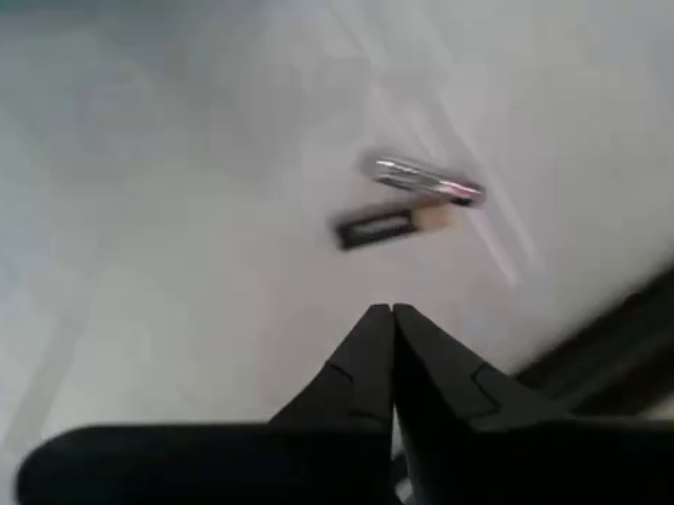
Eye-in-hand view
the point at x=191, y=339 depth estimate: 0.19 meters.
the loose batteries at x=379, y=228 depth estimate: 0.18 meters.
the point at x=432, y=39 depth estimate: 0.16 meters.
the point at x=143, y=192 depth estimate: 0.16 meters.
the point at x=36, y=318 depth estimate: 0.17 meters.
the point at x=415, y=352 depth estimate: 0.08 meters.
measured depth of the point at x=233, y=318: 0.19 meters.
